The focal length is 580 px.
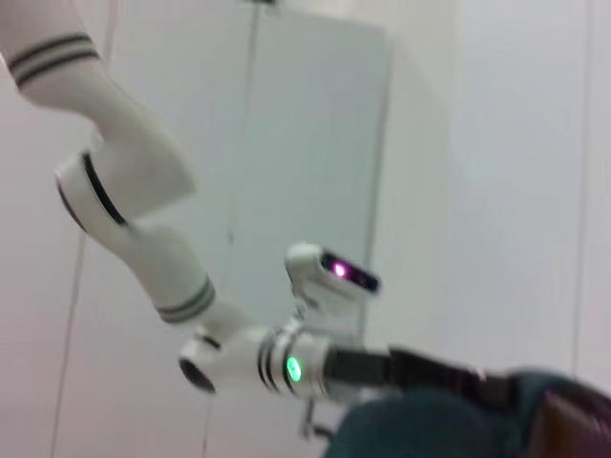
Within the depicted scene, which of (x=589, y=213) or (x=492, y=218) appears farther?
(x=492, y=218)

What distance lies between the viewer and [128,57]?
1.25 m

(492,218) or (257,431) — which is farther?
(257,431)

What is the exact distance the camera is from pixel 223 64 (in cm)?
129.6

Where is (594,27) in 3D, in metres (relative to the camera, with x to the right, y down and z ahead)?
(0.347, -0.250, 0.716)

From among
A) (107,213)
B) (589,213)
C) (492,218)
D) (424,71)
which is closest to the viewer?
(107,213)

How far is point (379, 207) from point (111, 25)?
2.331 ft

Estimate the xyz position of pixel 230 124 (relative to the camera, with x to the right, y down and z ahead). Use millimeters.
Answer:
(-183, -240, 1306)

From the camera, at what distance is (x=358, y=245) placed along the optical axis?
135.6 centimetres

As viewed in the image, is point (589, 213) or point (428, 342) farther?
point (428, 342)

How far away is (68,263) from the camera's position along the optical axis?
1279 millimetres

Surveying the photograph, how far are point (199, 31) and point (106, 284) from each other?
0.60 metres

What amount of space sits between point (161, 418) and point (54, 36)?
1.06 metres

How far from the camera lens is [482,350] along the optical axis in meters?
0.89

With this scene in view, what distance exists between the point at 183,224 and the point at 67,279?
10.93 inches

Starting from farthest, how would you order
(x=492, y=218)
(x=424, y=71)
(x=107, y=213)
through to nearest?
(x=424, y=71) > (x=492, y=218) > (x=107, y=213)

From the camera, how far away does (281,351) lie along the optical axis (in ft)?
1.62

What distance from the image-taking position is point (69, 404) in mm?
1282

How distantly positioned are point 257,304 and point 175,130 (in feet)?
1.43

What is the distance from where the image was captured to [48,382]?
127.7 centimetres

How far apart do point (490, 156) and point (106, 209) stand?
0.64 meters

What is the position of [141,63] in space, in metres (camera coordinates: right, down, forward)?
(-0.368, -0.363, 1.261)

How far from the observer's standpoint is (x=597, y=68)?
2.328 feet
